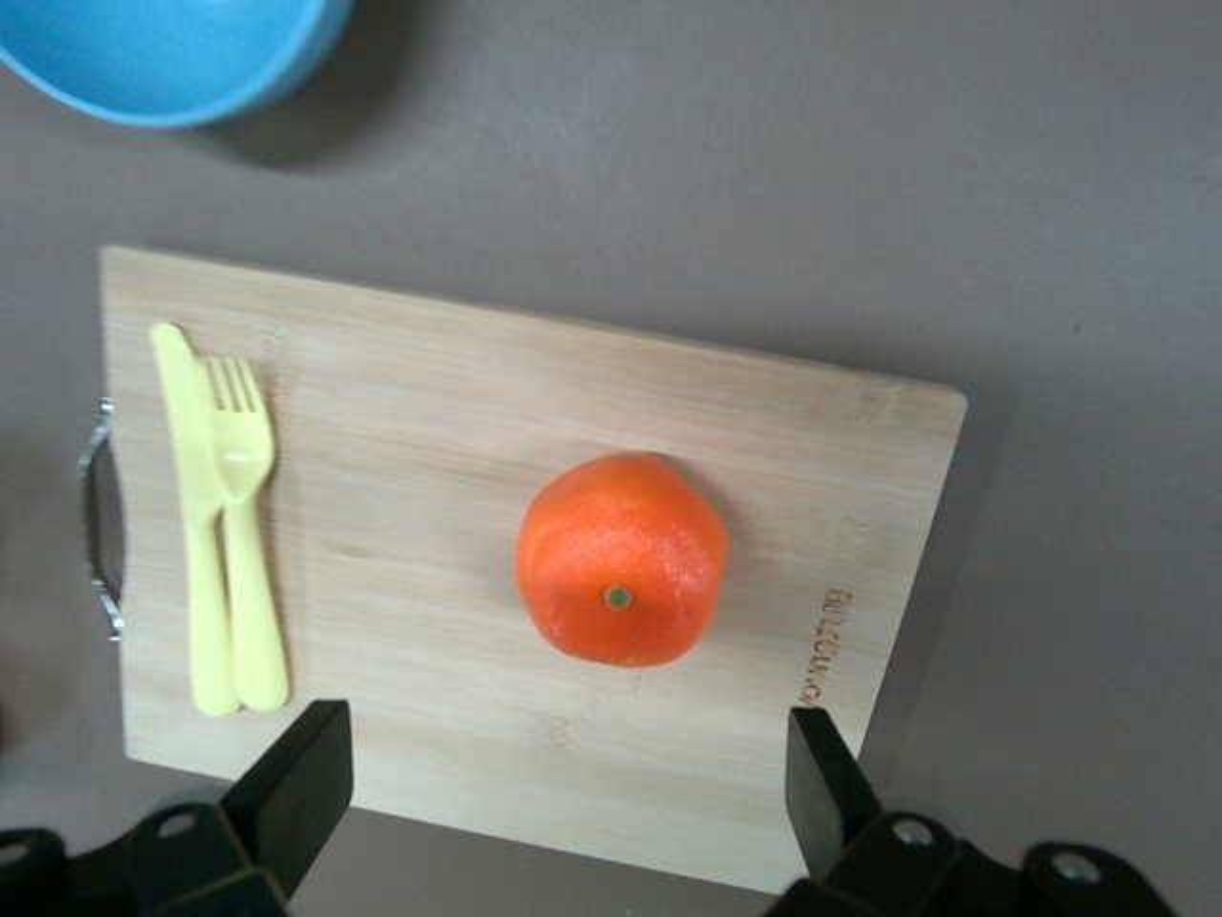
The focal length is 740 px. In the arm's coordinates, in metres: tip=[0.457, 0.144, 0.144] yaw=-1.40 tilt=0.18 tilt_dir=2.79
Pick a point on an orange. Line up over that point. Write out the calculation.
Orange: pixel (621, 545)
Going straight down, the gripper lands at: (608, 594)
Offset right in the image: about 0.004 m
Offset up in the image: about 0.017 m
Image right, in the arm's axes = (cos(yaw), sin(yaw)) = (cos(-1.40), sin(-1.40)) = (0.170, -0.985)
Image up, in the arm's axes = (-sin(yaw), cos(yaw)) = (0.985, 0.170)
Move = offset right * image right + offset up * image up = 0.004 * (0.170, -0.985) + 0.017 * (0.985, 0.170) = (0.017, -0.001) m
Target = tip + move = (0.457, 0.144) + (0.017, -0.001) = (0.474, 0.143) m
Length of the move = sqrt(0.017^2 + (-0.001)^2) = 0.017 m
Lined up before moving (within 0.02 m)? 0.017 < 0.02, so yes
